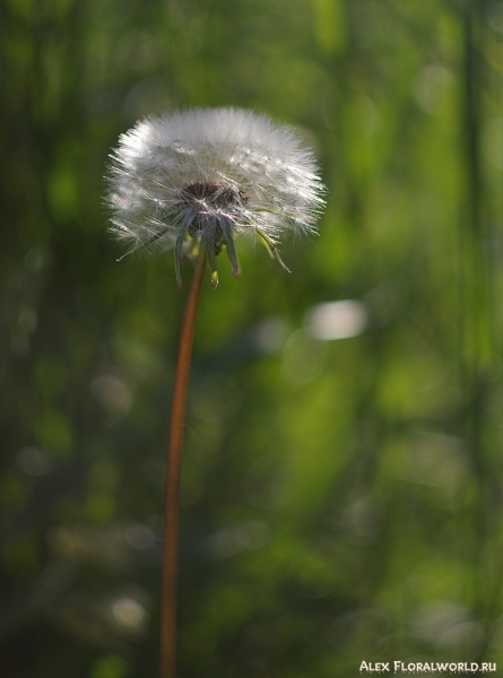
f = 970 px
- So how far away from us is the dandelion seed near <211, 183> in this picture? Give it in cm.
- 19.9 cm
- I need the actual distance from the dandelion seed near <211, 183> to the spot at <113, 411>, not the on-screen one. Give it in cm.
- 11.1 cm
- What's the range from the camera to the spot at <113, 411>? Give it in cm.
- 29.0 cm
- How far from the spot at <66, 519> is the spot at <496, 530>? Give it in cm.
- 12.8 cm
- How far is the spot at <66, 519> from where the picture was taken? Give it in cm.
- 27.8 cm
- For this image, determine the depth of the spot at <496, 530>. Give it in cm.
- 29.2 cm
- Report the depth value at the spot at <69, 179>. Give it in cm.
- 28.8 cm
